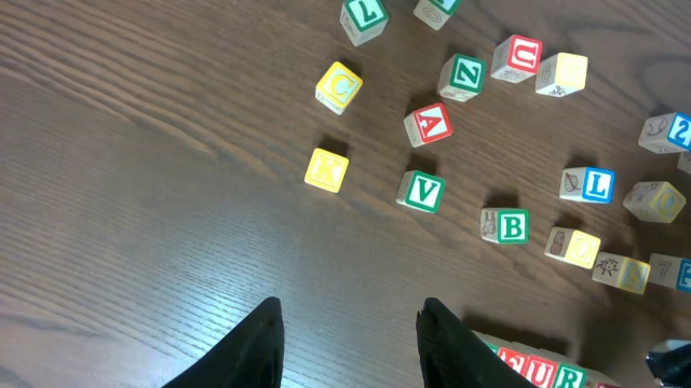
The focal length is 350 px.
> Must the end effector translate rightward to align with the wooden block at pixel (519, 52)?
yes
> After going 9.3 cm forward, am I still short of the wooden cube at pixel (653, 201)?
yes
> What is the lateral distance, with direction, from the gripper tips to the wooden cube at pixel (653, 201)?
Close to 29 cm right.
> How deep is the wooden block at pixel (519, 52) relative to the fingertips, in the gripper's pointing direction?
Approximately 27 cm.
> Where is the wooden block at pixel (519, 52) vertically relative to where my hand is pointing, in the wrist camera image?
Target offset 5 cm up.
